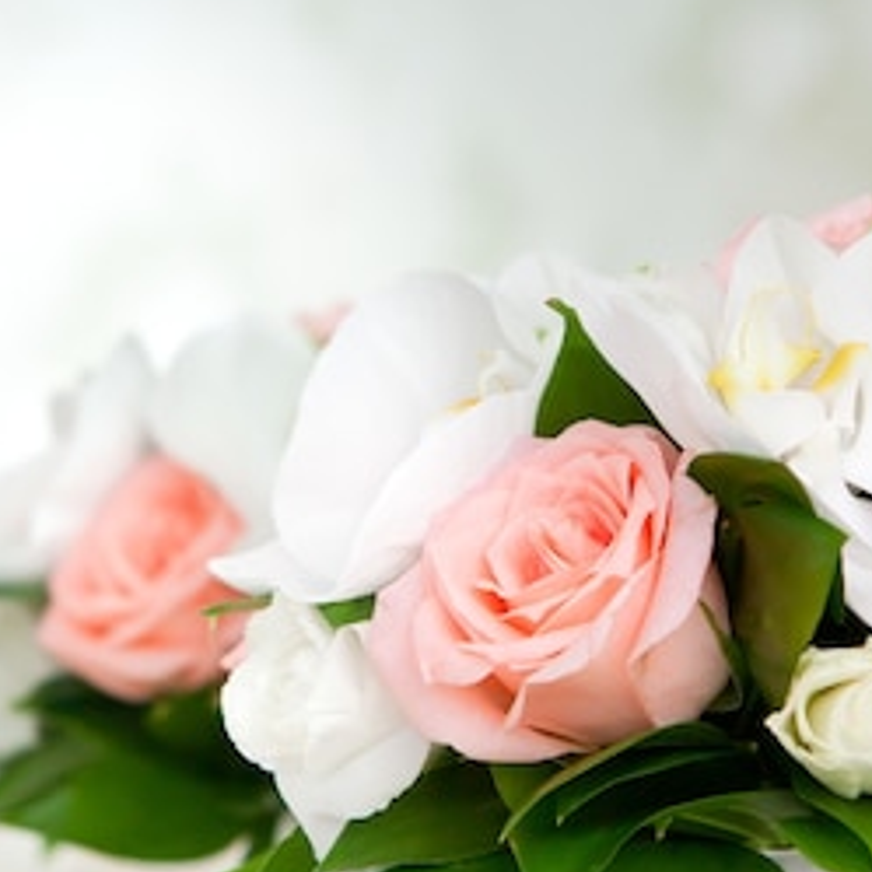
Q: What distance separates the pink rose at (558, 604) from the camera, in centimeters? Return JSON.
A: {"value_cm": 71.9}
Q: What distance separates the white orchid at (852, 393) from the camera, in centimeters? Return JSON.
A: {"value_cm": 73.2}
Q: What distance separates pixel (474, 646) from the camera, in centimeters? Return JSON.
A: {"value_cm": 72.1}
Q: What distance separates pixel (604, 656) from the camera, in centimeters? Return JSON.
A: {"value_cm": 72.6}
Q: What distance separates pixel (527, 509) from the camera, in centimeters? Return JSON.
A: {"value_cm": 72.9}
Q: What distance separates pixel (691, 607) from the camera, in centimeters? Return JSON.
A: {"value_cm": 72.4}
